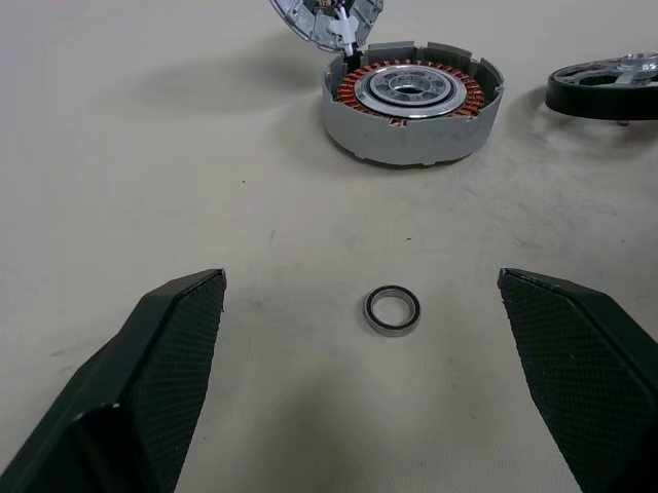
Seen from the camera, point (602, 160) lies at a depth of 0.203 meters.
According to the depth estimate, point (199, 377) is 0.083 meters from the camera.
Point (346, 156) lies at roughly 0.212 meters from the camera.
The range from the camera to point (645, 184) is 0.189 meters.
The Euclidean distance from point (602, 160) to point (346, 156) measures 0.130 meters.
